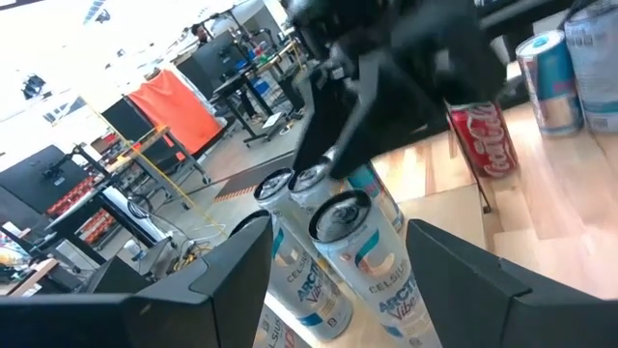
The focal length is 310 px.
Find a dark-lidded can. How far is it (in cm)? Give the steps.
Position in the image: (301, 286)
Edges: (271, 294), (312, 258)
Apparent span = sqrt((312 - 271)**2 + (294 - 258)**2) = 55 px
True span ~ 5.3 cm
Depth = focal length * true span / apparent span = 310 * 5.3 / 55 = 29.9 cm
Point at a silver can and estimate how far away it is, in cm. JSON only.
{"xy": [271, 193], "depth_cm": 34.3}
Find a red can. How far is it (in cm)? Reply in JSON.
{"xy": [479, 124], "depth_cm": 39.7}
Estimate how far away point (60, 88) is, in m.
4.168
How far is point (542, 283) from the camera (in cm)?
6.2
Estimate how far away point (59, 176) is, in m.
2.783
